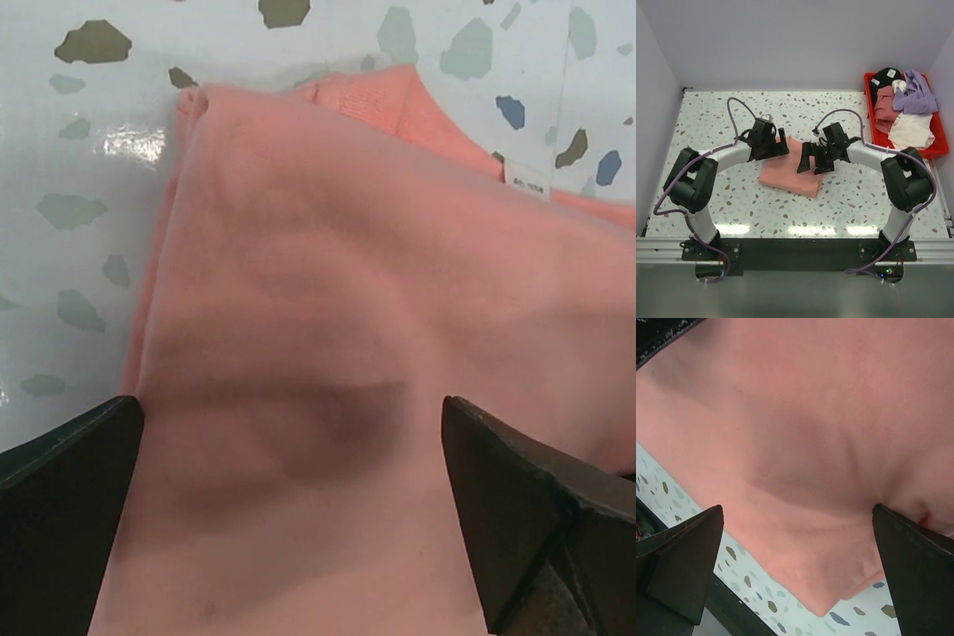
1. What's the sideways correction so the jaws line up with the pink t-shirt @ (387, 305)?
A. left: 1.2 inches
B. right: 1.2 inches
B
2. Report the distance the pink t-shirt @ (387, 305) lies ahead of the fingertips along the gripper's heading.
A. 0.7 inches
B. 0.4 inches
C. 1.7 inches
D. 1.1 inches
D
